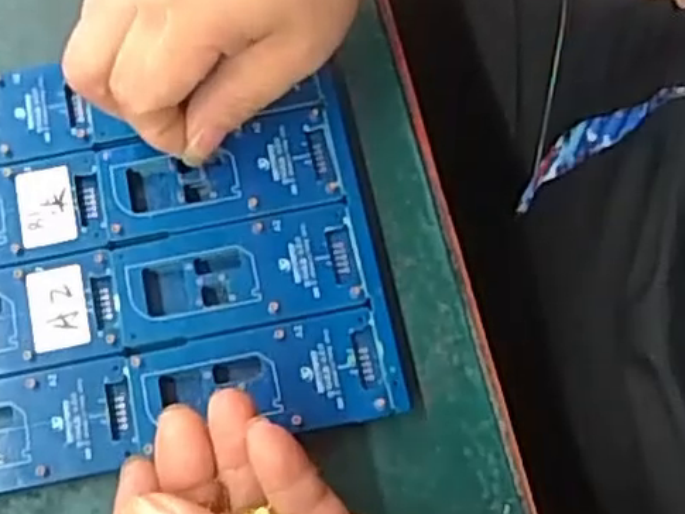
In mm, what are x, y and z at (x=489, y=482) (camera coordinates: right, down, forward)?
(53, 81, 315)

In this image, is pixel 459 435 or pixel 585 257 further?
pixel 585 257

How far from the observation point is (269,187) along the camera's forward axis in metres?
0.329

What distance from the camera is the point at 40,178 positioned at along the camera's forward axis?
325mm

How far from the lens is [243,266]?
0.319 meters

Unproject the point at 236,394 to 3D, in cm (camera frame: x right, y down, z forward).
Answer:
(-3.3, 4.3, 26.4)

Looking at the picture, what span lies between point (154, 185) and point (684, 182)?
207 millimetres

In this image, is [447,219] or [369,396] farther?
[447,219]

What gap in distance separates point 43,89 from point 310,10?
4.84 inches

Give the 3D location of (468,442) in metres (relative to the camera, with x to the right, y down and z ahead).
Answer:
(0.046, 0.068, 0.319)

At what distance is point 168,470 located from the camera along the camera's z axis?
26.1 centimetres

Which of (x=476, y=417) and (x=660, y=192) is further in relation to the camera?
(x=660, y=192)

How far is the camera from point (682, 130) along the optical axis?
0.361 meters

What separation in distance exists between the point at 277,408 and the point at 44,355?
87 millimetres

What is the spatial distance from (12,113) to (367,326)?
0.538ft

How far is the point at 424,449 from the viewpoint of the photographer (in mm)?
317

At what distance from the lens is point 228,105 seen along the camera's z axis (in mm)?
306

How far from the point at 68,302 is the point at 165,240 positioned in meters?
0.043

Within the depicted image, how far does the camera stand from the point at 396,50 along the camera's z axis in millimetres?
366

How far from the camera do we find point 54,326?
30.9 centimetres

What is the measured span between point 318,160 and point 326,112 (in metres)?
0.021
